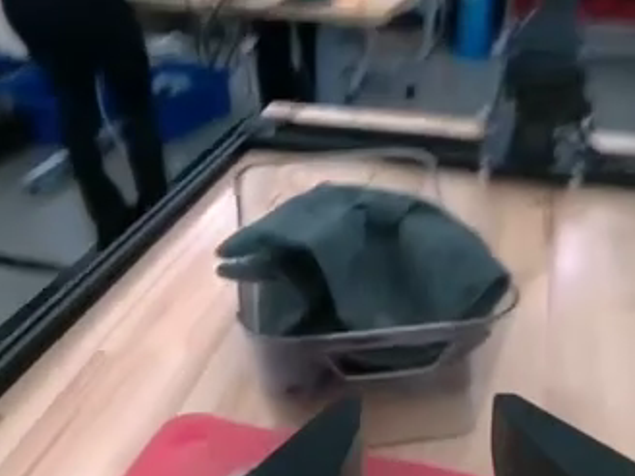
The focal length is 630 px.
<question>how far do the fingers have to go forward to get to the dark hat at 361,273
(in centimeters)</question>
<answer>30.3cm</answer>
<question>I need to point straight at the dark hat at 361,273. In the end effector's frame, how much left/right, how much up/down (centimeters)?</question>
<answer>Left: 1.9cm, down: 5.9cm</answer>
